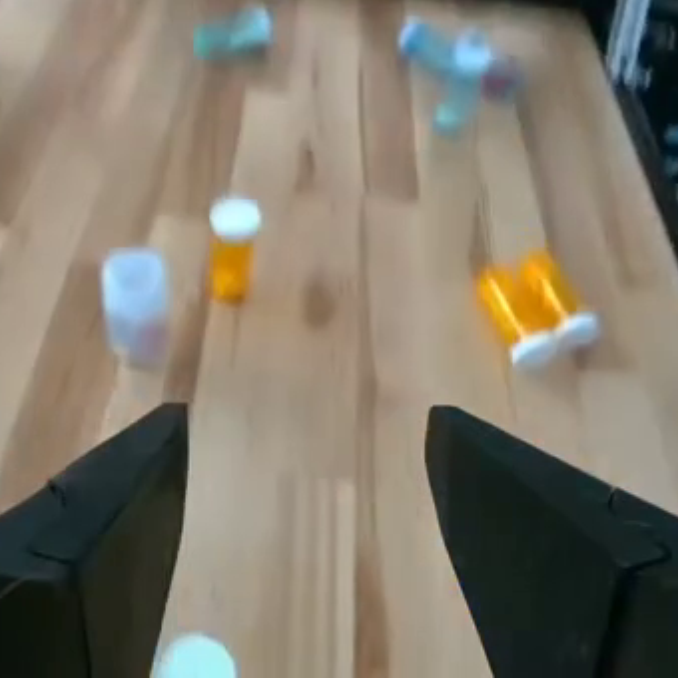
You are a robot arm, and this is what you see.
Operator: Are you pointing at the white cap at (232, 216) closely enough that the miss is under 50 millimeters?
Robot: yes
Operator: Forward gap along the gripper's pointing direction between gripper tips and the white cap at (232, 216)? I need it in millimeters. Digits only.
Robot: 244
